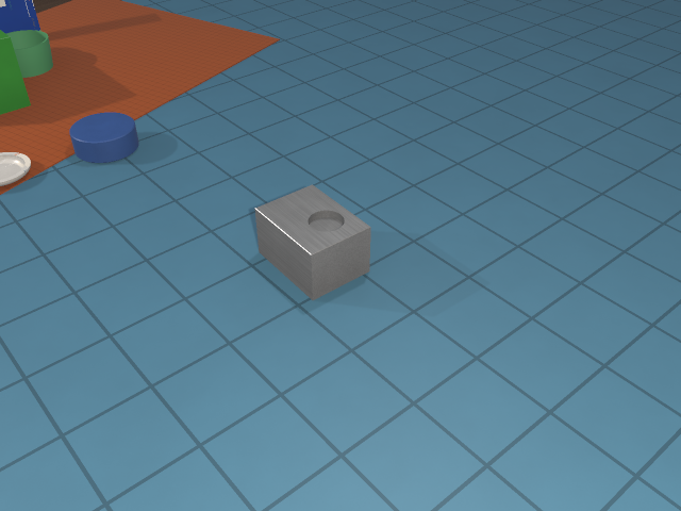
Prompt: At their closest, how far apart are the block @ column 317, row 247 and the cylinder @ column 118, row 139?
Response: ~7.7 inches

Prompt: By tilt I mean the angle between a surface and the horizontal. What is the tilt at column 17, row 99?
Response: ~90 deg

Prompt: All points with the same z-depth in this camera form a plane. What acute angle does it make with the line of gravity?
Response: ~39 deg

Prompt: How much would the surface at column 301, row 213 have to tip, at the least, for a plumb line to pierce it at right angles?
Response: ~0 deg

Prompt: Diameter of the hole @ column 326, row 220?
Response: ~1.0 inches

